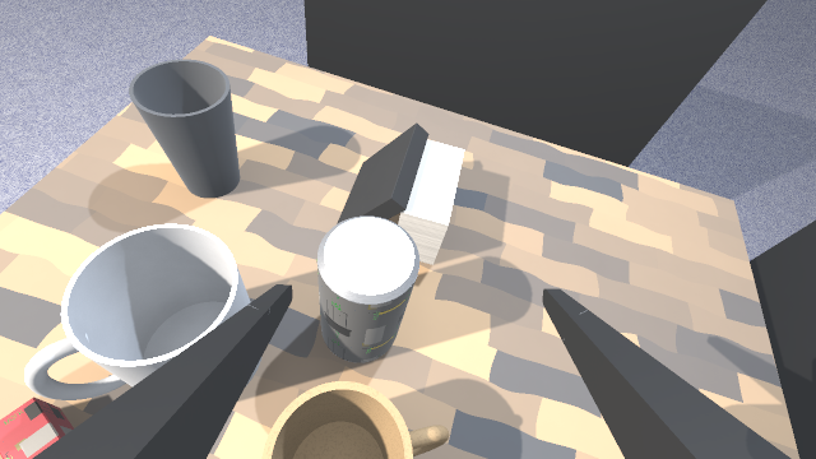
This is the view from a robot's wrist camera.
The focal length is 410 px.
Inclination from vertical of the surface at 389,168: 34 deg
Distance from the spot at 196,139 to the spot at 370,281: 20.8 centimetres
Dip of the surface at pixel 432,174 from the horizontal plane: 0 deg
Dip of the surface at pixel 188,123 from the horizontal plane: 85 deg
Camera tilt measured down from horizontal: 54 deg
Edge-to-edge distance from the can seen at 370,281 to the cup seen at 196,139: 15.2 centimetres
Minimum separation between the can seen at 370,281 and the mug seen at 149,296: 4.7 centimetres
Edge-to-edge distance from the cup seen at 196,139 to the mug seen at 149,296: 10.3 centimetres
